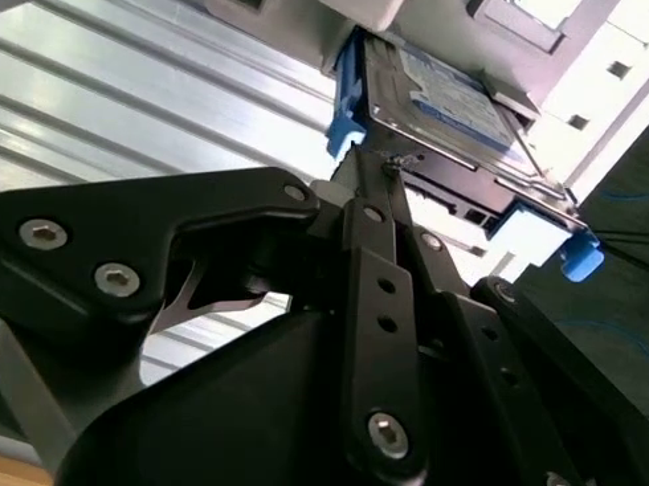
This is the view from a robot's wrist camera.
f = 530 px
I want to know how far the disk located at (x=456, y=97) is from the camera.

approximately 0.256 metres

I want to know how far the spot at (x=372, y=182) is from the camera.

approximately 0.142 metres

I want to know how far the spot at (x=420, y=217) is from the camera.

approximately 0.389 metres

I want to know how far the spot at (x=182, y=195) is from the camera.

approximately 0.095 metres

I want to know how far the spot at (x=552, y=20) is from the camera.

approximately 0.286 metres

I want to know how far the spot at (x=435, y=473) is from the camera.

approximately 0.071 metres

